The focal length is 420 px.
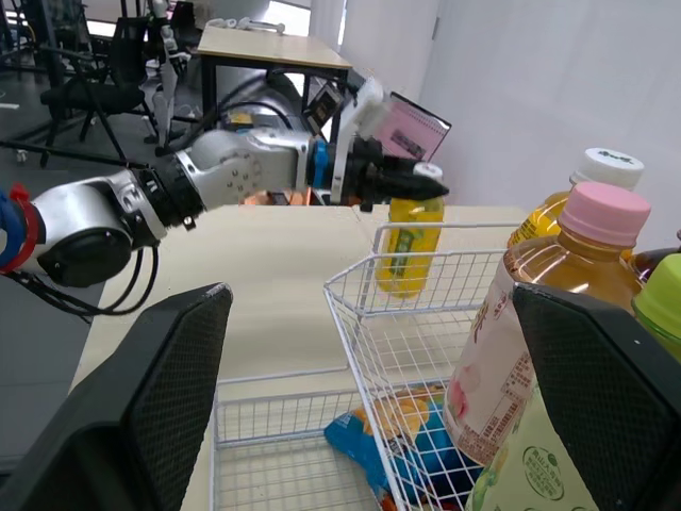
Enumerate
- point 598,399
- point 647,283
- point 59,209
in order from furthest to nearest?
point 59,209, point 647,283, point 598,399

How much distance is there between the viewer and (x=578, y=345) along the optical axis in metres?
0.077

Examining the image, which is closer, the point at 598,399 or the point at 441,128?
the point at 598,399

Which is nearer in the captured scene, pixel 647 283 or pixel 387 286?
pixel 647 283

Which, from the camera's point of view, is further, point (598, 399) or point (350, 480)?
point (350, 480)

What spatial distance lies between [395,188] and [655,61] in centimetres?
65.9

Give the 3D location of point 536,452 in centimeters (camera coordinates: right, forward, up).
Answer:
(6.6, 14.0, -6.6)

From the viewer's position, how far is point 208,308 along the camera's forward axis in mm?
86

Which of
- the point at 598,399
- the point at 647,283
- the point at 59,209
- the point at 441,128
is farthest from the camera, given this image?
the point at 441,128

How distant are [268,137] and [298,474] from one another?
30.2cm

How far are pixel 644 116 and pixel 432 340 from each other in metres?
0.621

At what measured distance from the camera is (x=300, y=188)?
0.411 metres

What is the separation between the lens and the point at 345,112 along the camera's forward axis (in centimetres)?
37.2

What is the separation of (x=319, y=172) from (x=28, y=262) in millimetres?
249

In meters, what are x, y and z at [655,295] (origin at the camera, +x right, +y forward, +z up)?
(0.093, 0.122, -0.011)

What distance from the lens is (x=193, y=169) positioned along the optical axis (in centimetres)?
37.5

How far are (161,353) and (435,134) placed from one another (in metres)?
1.142

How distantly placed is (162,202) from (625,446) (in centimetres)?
37.8

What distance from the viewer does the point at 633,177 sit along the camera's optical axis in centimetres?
20.9

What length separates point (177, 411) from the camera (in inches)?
2.70

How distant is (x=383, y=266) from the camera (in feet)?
1.304

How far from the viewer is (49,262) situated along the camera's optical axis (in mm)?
322

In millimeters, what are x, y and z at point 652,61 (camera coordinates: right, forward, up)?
(549, 725, 347)
